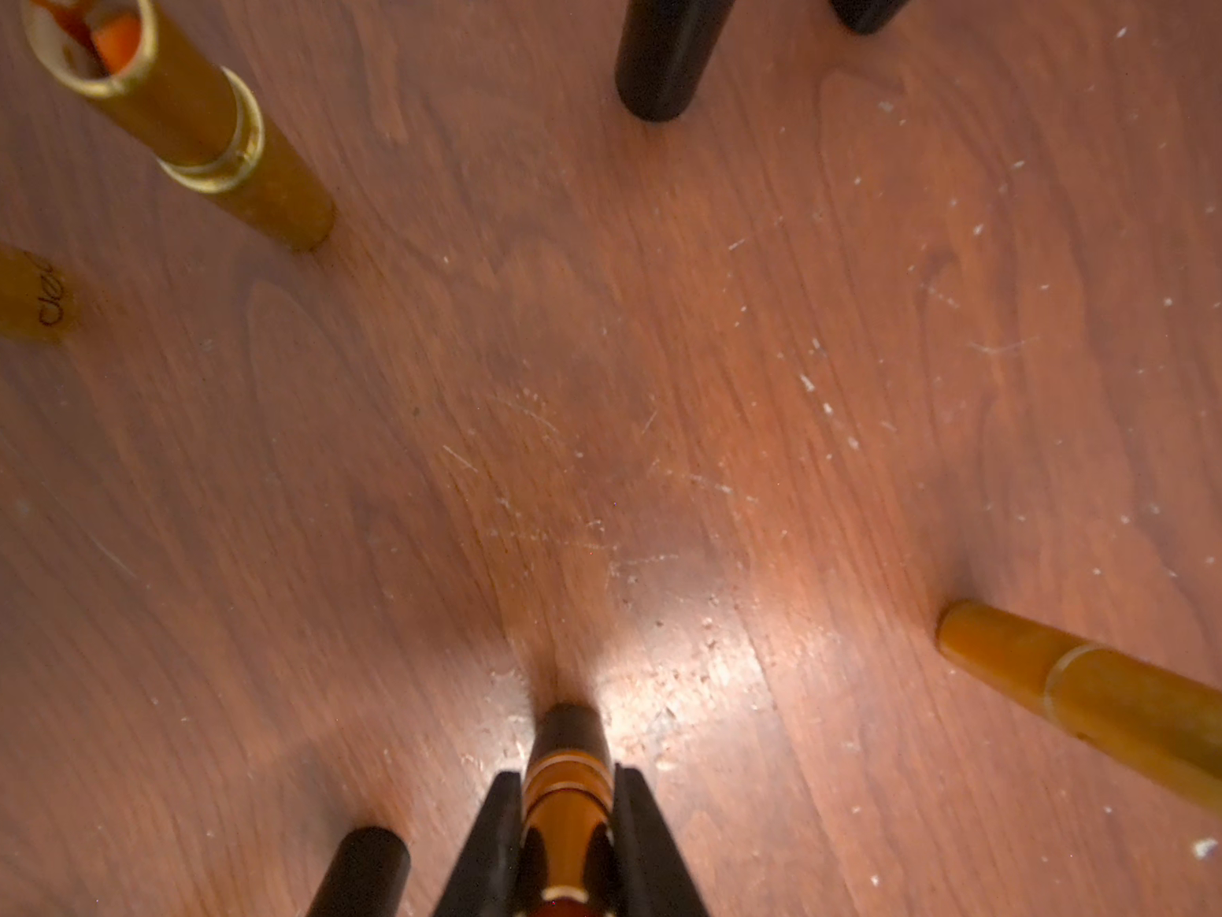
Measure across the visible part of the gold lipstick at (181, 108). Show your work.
True size ≈ 1.7 cm
Edge pixels: (149, 147), (217, 67)
Apparent size = √((217 - 149)² + (147 - 67)²) = 105 px
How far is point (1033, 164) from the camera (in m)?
0.135
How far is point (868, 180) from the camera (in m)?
0.133
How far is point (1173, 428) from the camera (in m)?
0.143
